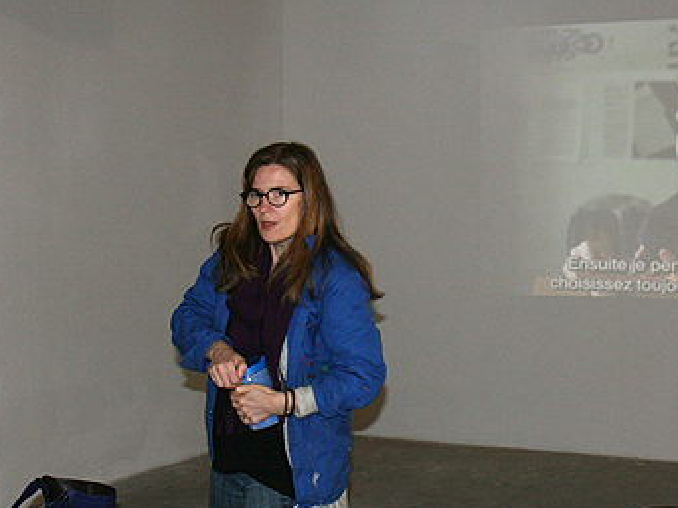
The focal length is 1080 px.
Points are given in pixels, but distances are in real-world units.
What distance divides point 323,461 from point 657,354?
3.73 meters

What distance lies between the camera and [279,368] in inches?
98.3

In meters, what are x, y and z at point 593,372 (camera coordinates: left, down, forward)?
(-1.41, 0.65, 5.87)

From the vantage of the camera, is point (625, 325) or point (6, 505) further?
point (625, 325)

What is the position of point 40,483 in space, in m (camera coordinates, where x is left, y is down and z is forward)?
(0.61, 0.47, 2.24)

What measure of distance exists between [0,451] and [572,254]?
3096 mm

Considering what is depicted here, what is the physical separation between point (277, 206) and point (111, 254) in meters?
3.08

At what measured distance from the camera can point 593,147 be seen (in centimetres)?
582

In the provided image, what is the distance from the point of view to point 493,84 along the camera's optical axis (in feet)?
19.9

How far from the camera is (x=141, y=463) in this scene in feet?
18.5

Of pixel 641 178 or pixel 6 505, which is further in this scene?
pixel 641 178

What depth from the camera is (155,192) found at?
5691 millimetres

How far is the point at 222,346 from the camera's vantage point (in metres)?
2.51

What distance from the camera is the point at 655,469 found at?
554cm

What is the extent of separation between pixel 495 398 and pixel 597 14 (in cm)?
217

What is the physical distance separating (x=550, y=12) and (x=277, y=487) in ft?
13.6

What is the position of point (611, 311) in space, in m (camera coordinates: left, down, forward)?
(-1.49, 0.31, 5.82)

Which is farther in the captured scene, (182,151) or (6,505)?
(182,151)

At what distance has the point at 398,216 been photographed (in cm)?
633

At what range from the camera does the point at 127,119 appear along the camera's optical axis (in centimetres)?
550

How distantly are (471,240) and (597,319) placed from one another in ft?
2.78
